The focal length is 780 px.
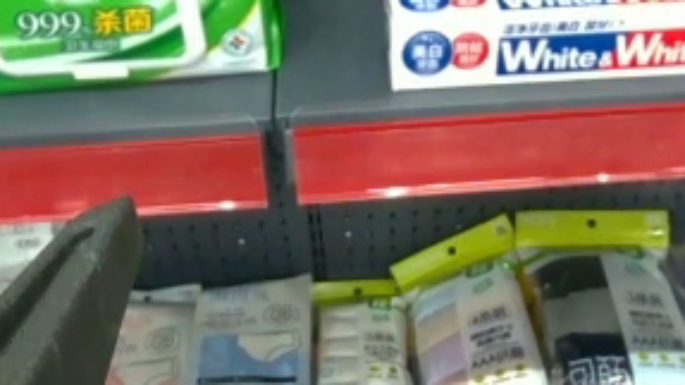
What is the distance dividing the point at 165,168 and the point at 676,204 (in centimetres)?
60.1

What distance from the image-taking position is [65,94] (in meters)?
0.434

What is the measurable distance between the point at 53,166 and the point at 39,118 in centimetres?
3.0

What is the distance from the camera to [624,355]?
0.631 m

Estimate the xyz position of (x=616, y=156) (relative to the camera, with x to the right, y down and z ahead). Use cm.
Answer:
(13.9, -1.7, 39.6)

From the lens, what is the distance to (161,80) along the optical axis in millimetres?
434

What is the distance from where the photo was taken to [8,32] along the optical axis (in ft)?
1.331

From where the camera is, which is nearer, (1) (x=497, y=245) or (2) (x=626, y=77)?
(2) (x=626, y=77)

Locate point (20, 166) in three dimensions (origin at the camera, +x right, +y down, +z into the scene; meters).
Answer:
(-0.159, -0.012, 0.402)

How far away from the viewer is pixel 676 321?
0.669 meters

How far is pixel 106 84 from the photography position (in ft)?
1.419

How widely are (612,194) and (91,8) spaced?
0.580 metres

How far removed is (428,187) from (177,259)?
0.486 meters

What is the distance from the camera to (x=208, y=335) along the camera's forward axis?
752 millimetres

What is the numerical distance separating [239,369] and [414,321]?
0.581 feet

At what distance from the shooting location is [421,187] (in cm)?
39.8

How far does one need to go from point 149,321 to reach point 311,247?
17.8 cm

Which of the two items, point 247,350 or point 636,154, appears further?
point 247,350

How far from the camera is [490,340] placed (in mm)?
693

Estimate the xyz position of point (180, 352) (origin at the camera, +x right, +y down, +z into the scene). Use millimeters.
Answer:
(-151, 152, 744)

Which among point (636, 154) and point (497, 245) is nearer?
point (636, 154)
